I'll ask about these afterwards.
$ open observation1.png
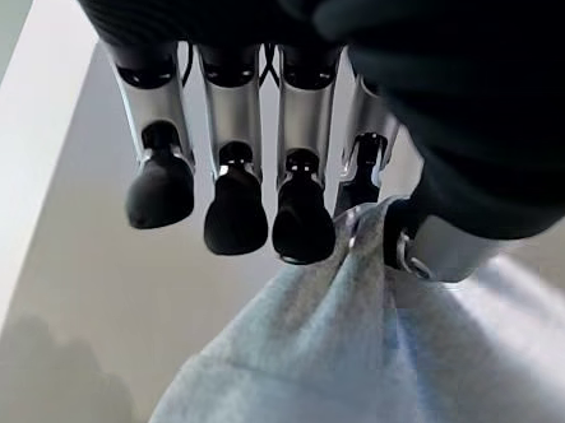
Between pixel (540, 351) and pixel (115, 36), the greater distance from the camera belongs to pixel (540, 351).
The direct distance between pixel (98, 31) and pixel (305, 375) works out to four inches.
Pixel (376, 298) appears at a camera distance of five inches.
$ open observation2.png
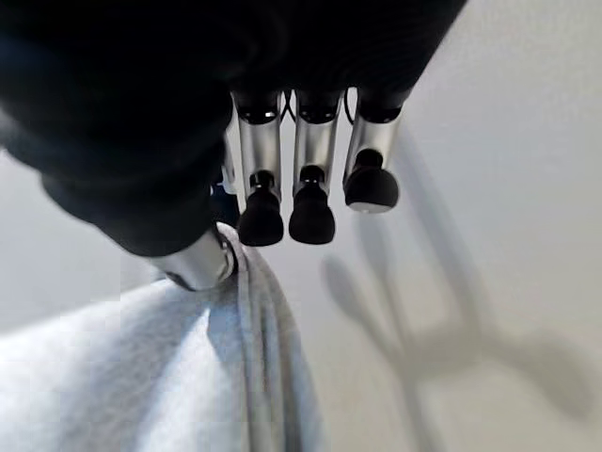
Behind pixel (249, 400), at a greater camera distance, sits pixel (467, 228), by eight inches.
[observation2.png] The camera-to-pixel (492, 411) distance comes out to eleven inches.
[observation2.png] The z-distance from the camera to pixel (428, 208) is thirteen inches.
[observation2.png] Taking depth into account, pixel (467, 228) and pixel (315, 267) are seven inches apart.
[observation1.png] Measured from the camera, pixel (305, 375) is four inches away.
